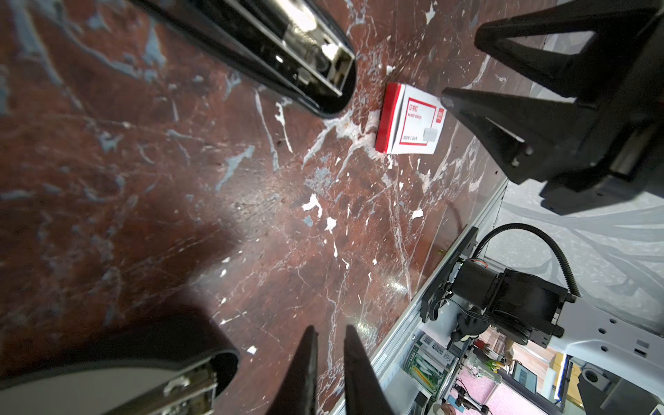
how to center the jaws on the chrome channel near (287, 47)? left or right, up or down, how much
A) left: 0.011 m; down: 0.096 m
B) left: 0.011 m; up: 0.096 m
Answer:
B
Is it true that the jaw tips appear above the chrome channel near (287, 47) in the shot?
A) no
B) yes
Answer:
A
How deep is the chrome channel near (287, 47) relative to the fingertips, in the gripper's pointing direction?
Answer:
0.014 m
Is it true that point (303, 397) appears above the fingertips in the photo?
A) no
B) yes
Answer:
A
